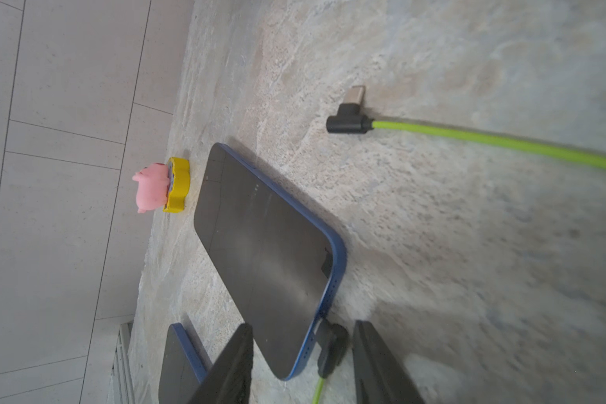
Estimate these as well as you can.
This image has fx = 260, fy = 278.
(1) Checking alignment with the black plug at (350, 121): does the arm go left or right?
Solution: For the black plug at (350, 121), it's right.
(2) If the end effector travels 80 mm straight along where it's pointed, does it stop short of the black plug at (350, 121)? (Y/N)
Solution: N
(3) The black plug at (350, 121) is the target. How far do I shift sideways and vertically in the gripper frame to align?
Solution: Move the gripper 14 mm right and 61 mm up.
